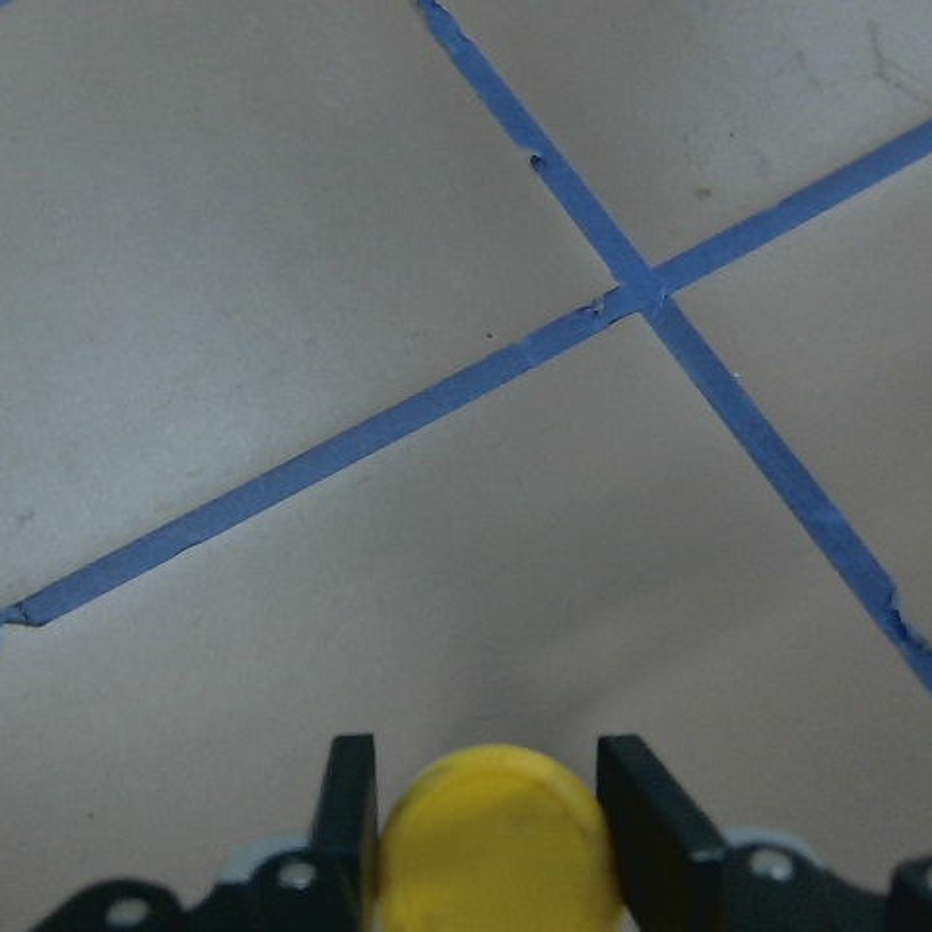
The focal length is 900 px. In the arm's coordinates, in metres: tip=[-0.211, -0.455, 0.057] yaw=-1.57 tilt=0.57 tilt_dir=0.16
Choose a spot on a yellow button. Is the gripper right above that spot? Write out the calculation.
Yellow button: at (494, 843)
Where the gripper would land: (489, 791)
Error right in the image ≈ 0.001 m
Error up in the image ≈ -0.009 m
Image right, in the arm's axes = (cos(yaw), sin(yaw)) = (cos(-1.57), sin(-1.57)) = (0.001, -1.000)
Image up, in the arm's axes = (-sin(yaw), cos(yaw)) = (1.000, 0.001)
Move = error right × image right + error up × image up = 0.001 × (0.001, -1.000) + (-0.009) × (1.000, 0.001) = (-0.009, -0.001) m
New position = tip + move = (-0.211, -0.455) + (-0.009, -0.001) = (-0.220, -0.456) m
Distance to move = √((-0.009)² + (-0.001)²) = 0.009 m
Lined up (within 0.02 m)? 0.009 < 0.02, so yes
